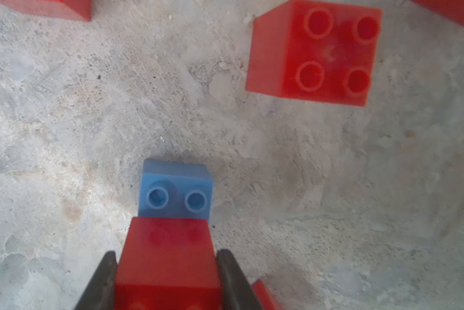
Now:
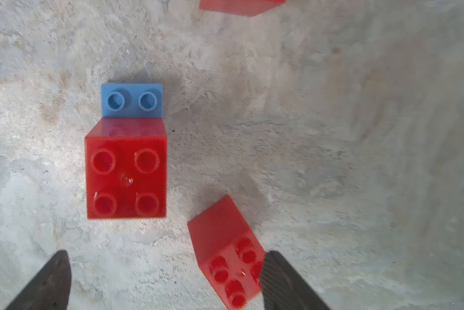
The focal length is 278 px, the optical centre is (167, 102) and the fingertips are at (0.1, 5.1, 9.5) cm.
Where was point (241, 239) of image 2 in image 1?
out of view
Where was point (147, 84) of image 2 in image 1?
[194, 178]
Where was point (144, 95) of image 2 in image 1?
[193, 194]
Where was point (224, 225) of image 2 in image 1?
out of view
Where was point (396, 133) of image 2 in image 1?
out of view
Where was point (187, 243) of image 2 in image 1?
out of view
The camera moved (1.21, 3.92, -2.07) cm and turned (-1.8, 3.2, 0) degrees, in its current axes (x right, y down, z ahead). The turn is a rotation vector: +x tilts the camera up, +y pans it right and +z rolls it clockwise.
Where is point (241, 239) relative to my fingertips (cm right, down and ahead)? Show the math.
Same point in image 1: out of view, so can't triangulate
Depth by eye ≈ 13.7 cm
Right of the camera ≈ 3.7 cm
Down from the camera ≈ 6.3 cm
Offset = (right, down, depth) - fingertips = (3.7, 6.3, 13.7) - (0.1, 5.1, 9.5) = (3.6, 1.2, 4.2) cm
Is that point where the fingertips would close? no
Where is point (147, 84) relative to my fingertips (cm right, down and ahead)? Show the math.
Same point in image 1: (194, 178)
Lens distortion: small
Without the rotation = (194, 178) rotated by (1.8, -3.2, 0) degrees = (178, 168)
Shift in y = 168 - 84 = 84 px
Pixels from centre = 168 - 102 = 66 px
Depth = (focal length · move down - pixels from centre · move ahead) / shift = (278 · 3.92 - 66 · (-2.07)) / 84 = (1089.76 - (-136.62)) / 84 = 1226.38 / 84 = 14.6 cm
Right of the camera ≈ -1.1 cm
Down from the camera ≈ -0.8 cm
Offset = (right, down, depth) - fingertips = (-1.1, -0.8, 14.6) - (0.1, 5.1, 9.5) = (-1.2, -5.9, 5.1) cm
Is that point where the fingertips would close? no
